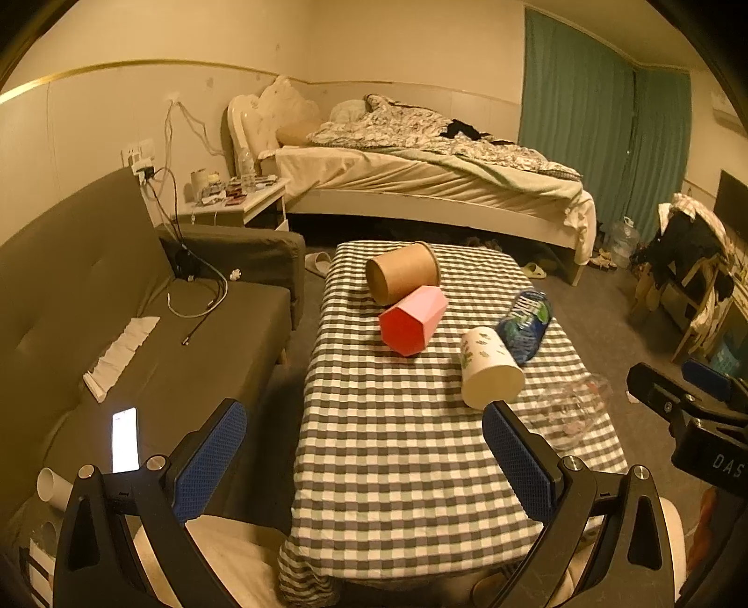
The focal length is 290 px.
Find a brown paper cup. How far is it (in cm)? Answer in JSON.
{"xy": [396, 273], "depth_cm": 39.1}
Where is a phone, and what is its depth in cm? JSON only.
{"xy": [125, 425], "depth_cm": 42.4}
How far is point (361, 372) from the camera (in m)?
0.337
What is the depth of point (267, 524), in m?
0.575
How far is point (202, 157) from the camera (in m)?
1.071
